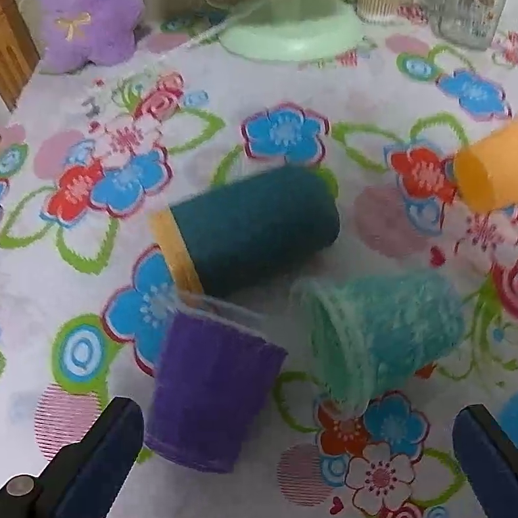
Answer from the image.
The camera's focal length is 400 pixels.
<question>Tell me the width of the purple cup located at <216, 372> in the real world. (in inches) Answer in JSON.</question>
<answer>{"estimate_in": 2.1}</answer>
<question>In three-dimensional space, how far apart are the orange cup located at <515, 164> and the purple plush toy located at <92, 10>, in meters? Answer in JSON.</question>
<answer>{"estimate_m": 0.458}</answer>
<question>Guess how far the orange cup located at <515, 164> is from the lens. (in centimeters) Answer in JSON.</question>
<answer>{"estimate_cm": 25.6}</answer>
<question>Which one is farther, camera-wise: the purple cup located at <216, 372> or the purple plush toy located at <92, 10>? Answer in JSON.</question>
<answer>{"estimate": "purple plush toy"}</answer>
